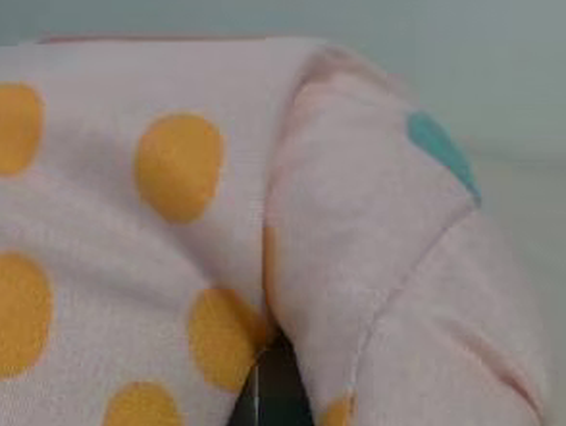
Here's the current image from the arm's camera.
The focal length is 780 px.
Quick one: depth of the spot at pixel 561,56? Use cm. Looks like 82.8 cm.
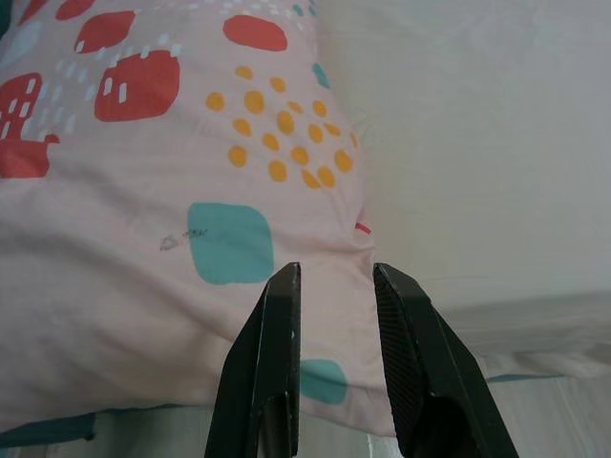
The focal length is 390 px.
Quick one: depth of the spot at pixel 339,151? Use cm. Looks like 29.0 cm.
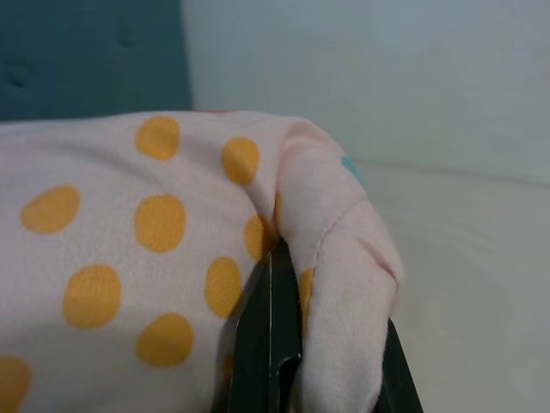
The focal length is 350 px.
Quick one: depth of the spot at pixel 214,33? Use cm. Looks like 81.2 cm.
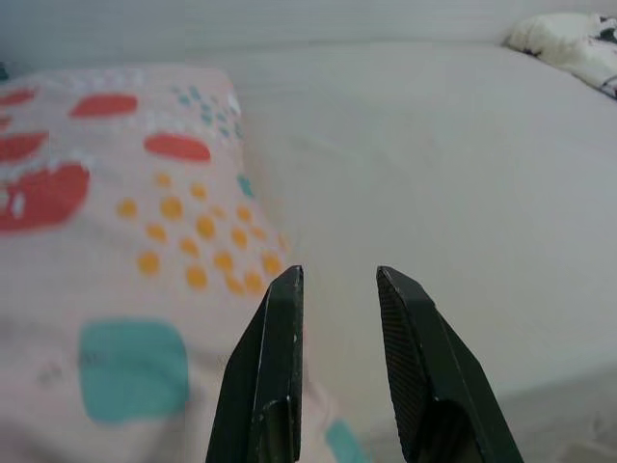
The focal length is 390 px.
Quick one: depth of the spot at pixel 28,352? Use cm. Looks like 17.6 cm.
